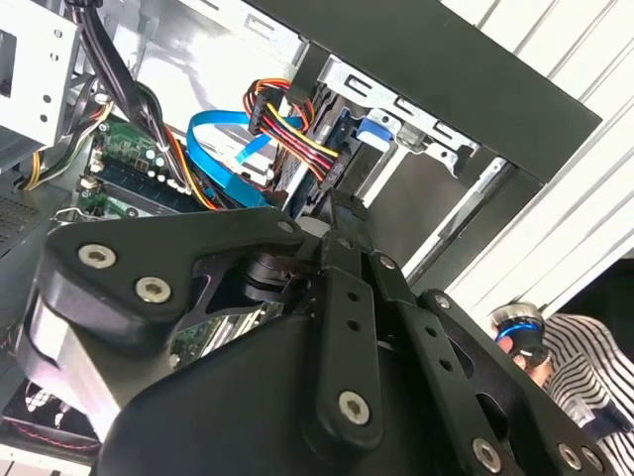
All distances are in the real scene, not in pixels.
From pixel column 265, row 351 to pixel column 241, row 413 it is 1.5 centimeters.
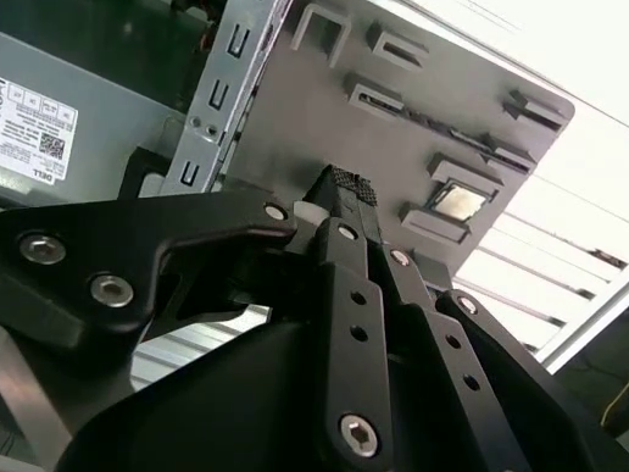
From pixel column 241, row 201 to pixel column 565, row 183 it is 35.2 centimeters.
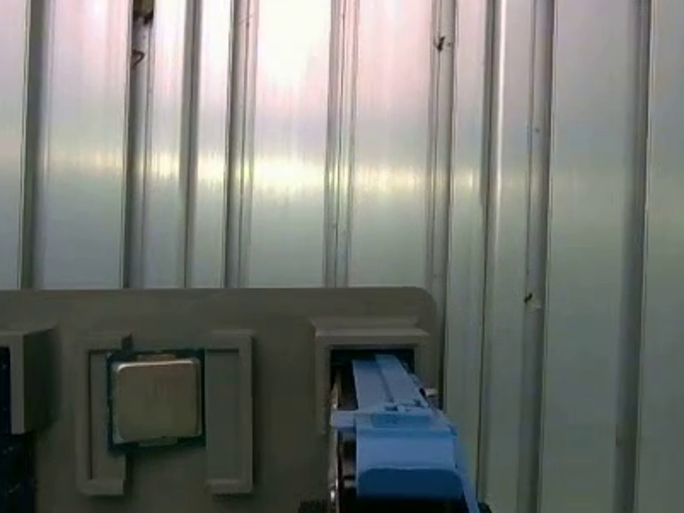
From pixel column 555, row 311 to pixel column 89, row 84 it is 20.6 centimeters.
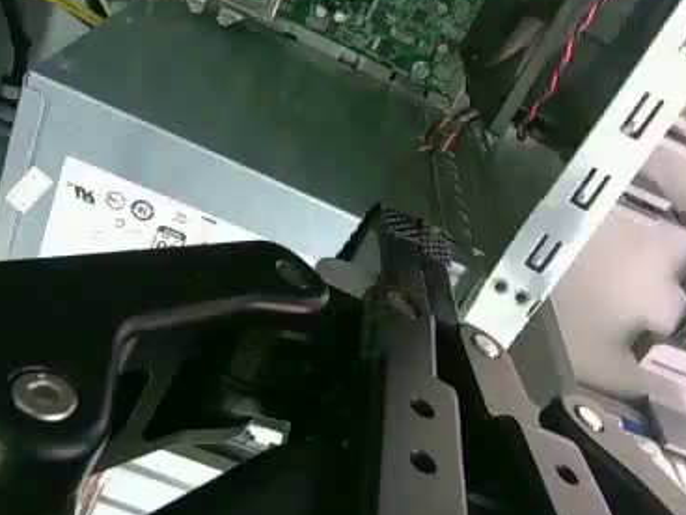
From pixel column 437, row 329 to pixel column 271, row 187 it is 9.4 centimeters.
